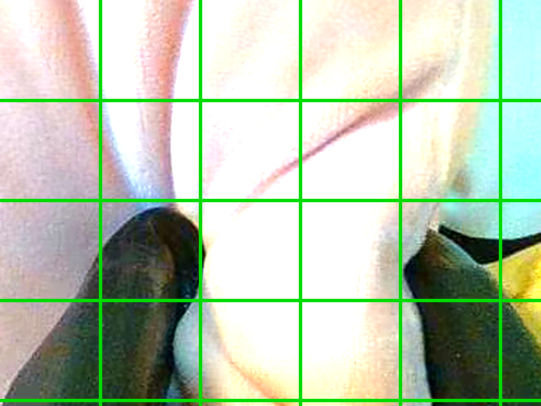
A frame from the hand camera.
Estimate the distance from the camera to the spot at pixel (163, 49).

~8.1 cm.

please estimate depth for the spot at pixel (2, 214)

~8.7 cm.

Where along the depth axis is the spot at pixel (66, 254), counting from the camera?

~9.3 cm.

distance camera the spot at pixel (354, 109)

~7.4 cm.

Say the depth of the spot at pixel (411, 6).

~7.1 cm.

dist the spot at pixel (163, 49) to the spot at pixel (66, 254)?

~3.7 cm.

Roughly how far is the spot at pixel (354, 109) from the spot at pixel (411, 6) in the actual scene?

~1.4 cm.

